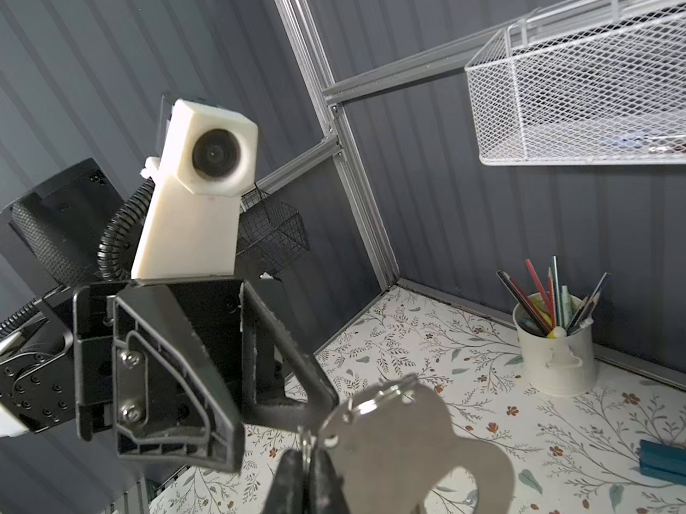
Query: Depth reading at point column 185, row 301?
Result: 15.6 centimetres, roughly.
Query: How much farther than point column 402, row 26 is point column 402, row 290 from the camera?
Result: About 32.3 centimetres.
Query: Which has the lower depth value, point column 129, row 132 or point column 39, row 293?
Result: Point column 39, row 293, by the look of it.
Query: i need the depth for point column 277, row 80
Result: 73.7 centimetres, roughly.
